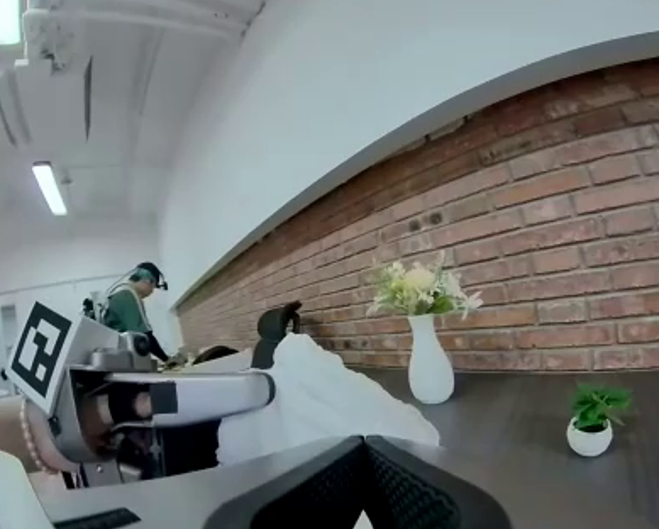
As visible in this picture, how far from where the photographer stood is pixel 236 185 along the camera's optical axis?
1.35m

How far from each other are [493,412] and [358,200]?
0.77m

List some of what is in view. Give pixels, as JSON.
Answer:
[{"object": "brick wall", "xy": [631, 209]}, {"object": "tissue", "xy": [324, 397]}]

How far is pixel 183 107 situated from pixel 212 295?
186.9 cm

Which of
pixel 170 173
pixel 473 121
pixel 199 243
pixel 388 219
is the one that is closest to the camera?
pixel 473 121

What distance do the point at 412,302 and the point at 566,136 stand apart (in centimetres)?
54.1

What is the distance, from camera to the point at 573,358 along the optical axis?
40.3 centimetres

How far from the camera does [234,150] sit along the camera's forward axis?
137.9 centimetres

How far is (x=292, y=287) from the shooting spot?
1249 millimetres

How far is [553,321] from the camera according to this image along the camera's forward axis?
44.9 cm

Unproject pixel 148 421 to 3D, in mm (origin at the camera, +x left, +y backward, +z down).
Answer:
(115, -124, 89)

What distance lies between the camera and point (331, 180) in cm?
87.3

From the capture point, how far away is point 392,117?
2.070 feet

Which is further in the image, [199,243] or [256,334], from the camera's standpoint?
[199,243]

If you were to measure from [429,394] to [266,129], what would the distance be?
119.7cm

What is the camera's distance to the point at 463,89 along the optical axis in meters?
0.49

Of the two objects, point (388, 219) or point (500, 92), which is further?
point (388, 219)

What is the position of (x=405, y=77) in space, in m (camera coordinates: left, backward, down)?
(-0.180, -0.593, -0.497)
